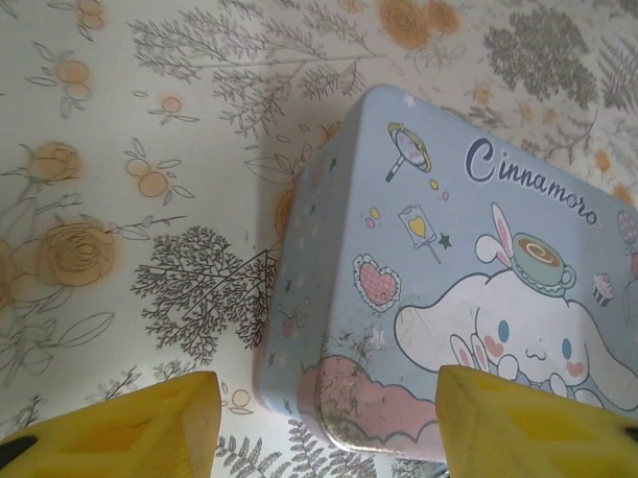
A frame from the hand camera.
Q1. How far into the scene is the pale blue cartoon tin at (474, 271), counting from the camera (centimeters)? No need to be exact.
A1. about 15 cm

Q2. Can you tell how far point (212, 307) is from the camera (centimeters)? No need to be exact.
A2. about 18 cm

Q3. Along the viewing direction, how far away is point (591, 234) (centimeters)? No need to be exact.
A3. about 19 cm

Q4. I need to know: is point (202, 431) over 20 cm from the camera?
A4. no

Q5. What's the depth of point (63, 189) in this frame (centimeters)? No need to be exact.
A5. about 17 cm

Q6. Tell me which of point (620, 213) and point (42, 465) sits nearer to the lens.
A6. point (42, 465)

Q7. Estimate depth: point (290, 472). Measure in centimeters. No need to be exact.
A7. about 18 cm

